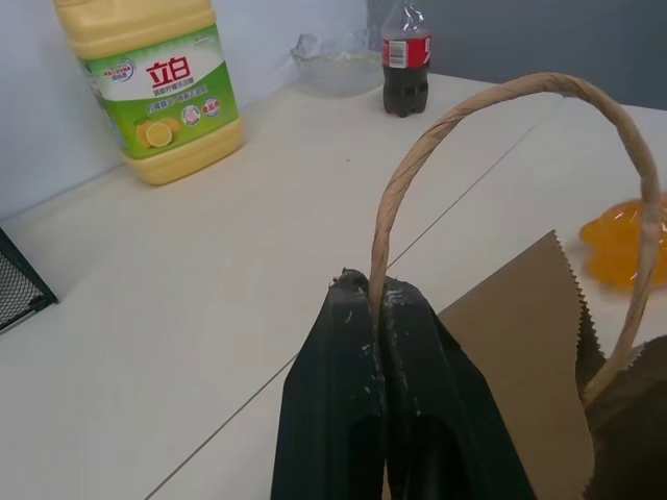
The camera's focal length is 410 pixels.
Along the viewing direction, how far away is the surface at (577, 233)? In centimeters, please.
32.4 cm

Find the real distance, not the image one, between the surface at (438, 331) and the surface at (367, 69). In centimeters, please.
57.7 cm

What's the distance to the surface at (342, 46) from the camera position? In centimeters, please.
67.7 cm

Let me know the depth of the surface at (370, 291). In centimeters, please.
8.3 cm

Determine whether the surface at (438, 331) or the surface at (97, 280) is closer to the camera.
the surface at (438, 331)

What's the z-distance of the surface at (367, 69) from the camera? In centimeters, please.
57.7 cm

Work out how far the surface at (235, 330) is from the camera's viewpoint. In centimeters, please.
30.2 cm

